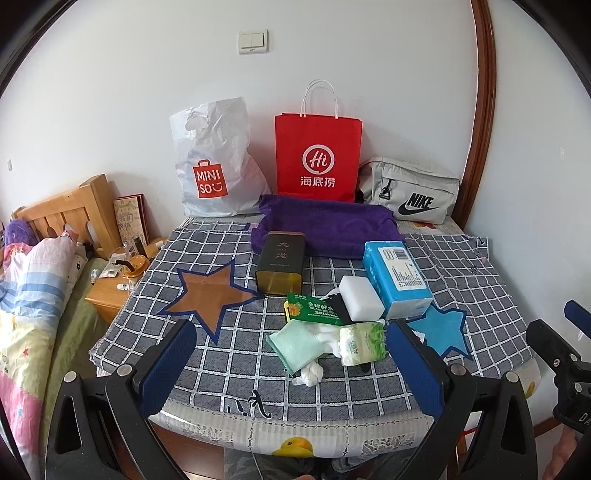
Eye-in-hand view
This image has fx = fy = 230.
nearer the camera, the dark tin at 281,262 or the pale green tissue pack at 362,343: pale green tissue pack
the red paper bag at 318,159 / the white sponge block at 360,297 distance (mm): 396
farther target (the dark green packet at 314,308, the crumpled white tissue at 310,375): dark green packet
line length the dark tin at 281,262 to the purple towel at 325,229 (mm): 229
camera-nearest of the red paper bag at 318,159 and the checked cloth at 462,273: checked cloth
distance from camera to point 318,415 (mm): 238
the mint-green cloth at 297,343 distance from lens (mm): 295
